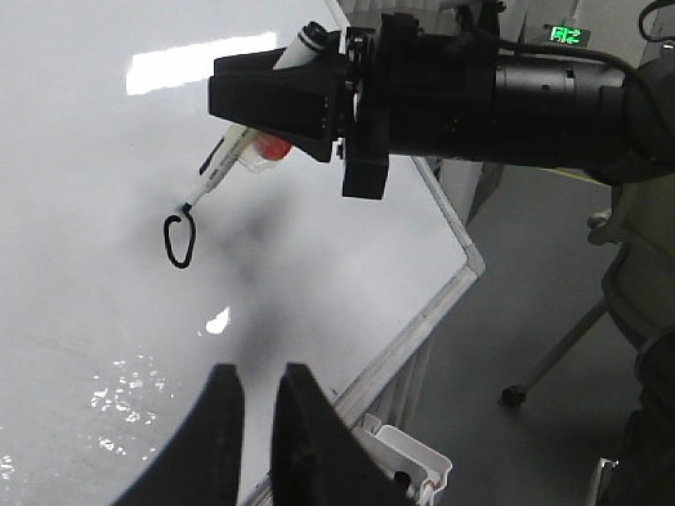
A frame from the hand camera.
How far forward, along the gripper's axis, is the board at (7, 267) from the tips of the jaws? Approximately 18.0 cm.
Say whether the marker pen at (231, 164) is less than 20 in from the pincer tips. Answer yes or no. yes
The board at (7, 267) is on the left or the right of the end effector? Easy: left.
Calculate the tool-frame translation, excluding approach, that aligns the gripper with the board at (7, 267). Shift 11.8 cm left and 5.1 cm down.
